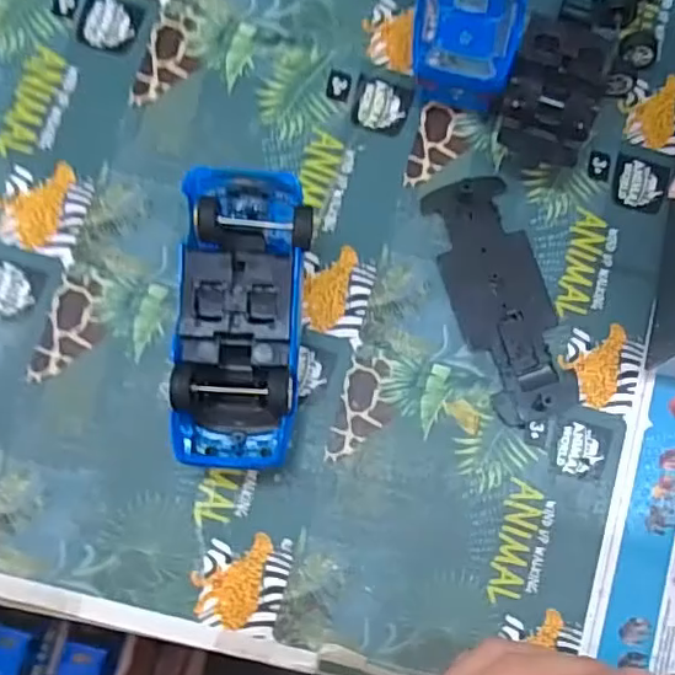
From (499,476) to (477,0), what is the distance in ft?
0.83

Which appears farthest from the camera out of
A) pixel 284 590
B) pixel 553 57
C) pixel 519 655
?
pixel 553 57

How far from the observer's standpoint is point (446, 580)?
31.9 cm

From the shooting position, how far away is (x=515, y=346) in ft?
1.13

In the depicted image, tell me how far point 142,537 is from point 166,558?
0.60 inches

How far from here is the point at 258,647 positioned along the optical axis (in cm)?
31.8

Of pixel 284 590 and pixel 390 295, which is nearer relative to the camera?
pixel 284 590

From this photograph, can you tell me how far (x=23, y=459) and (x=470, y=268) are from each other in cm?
22.7

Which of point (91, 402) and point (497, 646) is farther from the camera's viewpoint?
point (91, 402)

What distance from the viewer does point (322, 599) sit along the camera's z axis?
32.1cm

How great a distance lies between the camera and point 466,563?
12.61 inches

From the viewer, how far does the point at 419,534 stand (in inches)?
12.82

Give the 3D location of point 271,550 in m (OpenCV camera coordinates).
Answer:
(-0.029, 0.099, 0.328)

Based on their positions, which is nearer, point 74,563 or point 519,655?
point 519,655

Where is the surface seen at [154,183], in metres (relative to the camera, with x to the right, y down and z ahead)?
(-0.086, -0.072, 0.377)

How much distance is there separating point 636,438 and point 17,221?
12.37 inches

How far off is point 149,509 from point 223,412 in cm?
5.7

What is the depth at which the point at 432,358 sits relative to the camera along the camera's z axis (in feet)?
1.15

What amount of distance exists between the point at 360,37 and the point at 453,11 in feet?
0.17

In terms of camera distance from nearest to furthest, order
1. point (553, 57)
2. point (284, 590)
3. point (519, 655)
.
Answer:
1. point (519, 655)
2. point (284, 590)
3. point (553, 57)

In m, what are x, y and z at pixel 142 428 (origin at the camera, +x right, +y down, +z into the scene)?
(-0.088, 0.044, 0.343)

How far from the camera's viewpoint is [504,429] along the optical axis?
335 mm

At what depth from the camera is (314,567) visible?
0.33 meters
